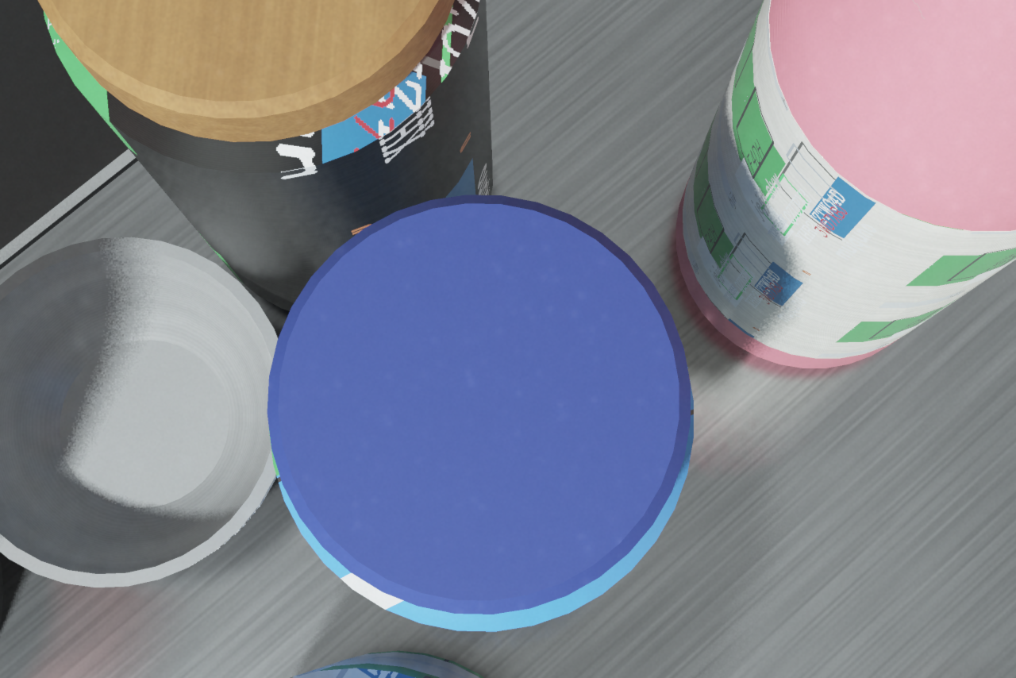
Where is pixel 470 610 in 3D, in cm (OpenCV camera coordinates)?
(-0.6, 4.0, 20.5)

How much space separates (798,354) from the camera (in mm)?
336

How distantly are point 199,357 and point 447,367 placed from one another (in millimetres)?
154

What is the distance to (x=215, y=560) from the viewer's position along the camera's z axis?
343 millimetres

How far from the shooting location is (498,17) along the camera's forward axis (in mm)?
370

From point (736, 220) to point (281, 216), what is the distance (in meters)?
0.09

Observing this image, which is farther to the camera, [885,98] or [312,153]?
[312,153]

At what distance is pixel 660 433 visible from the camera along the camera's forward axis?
0.21m

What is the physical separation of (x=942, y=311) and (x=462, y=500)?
19.2 centimetres

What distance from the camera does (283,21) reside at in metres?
0.21

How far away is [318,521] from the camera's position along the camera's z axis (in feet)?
0.68

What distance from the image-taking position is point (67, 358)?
1.136ft

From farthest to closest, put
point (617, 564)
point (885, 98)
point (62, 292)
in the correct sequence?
point (62, 292) > point (617, 564) > point (885, 98)

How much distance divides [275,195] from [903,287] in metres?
0.12

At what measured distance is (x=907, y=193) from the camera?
0.21 metres

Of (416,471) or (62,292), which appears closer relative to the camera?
(416,471)

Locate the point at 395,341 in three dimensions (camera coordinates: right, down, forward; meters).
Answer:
(-0.017, 0.000, 0.211)

